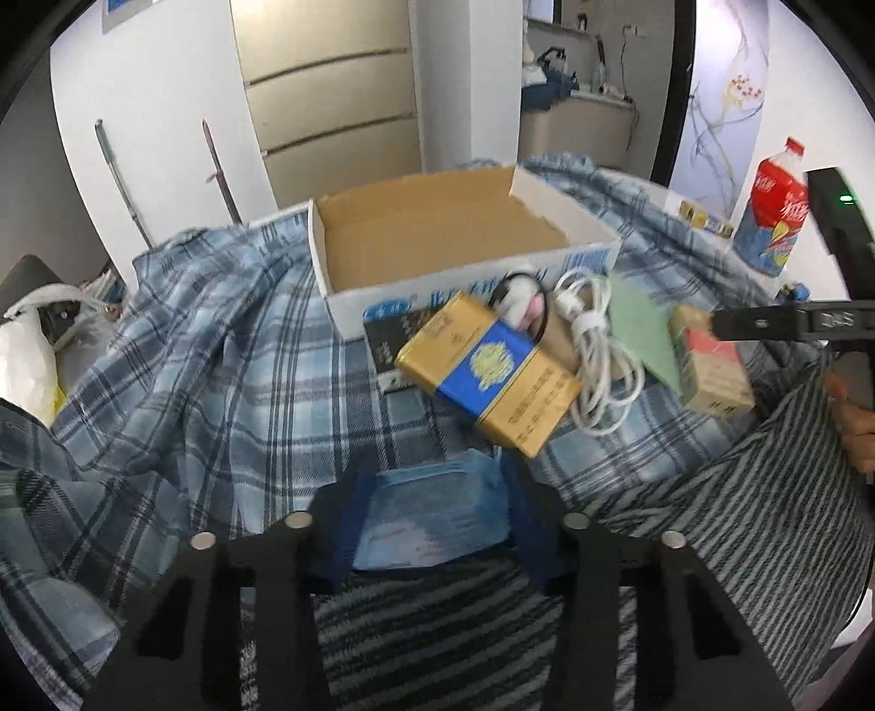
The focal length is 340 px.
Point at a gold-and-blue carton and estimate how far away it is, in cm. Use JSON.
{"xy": [466, 359], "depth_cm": 17.1}
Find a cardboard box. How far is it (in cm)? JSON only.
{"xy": [715, 383], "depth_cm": 16.6}
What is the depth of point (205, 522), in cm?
13.8
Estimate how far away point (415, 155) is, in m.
1.006
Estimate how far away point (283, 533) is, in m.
0.069
